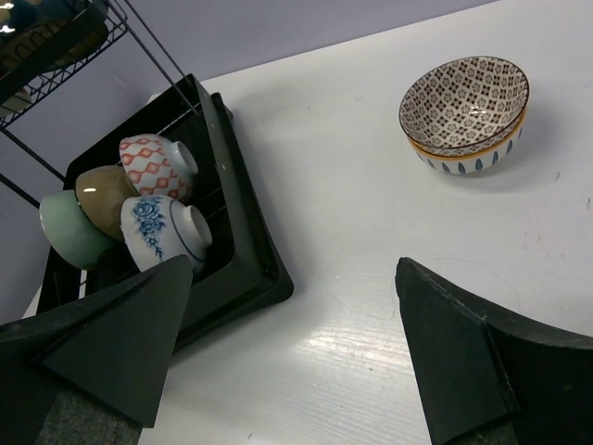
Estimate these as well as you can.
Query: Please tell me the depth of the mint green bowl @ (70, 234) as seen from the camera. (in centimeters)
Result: That's 45.0 cm.
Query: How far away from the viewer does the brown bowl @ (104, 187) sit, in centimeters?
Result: The camera is 45.1 cm from the brown bowl @ (104, 187).
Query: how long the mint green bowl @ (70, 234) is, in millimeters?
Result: Probably 105 mm.
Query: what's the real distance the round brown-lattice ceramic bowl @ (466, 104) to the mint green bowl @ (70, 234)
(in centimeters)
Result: Somewhere around 49.3 cm.
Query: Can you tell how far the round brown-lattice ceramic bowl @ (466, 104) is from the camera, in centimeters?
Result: Roughly 39.4 cm.
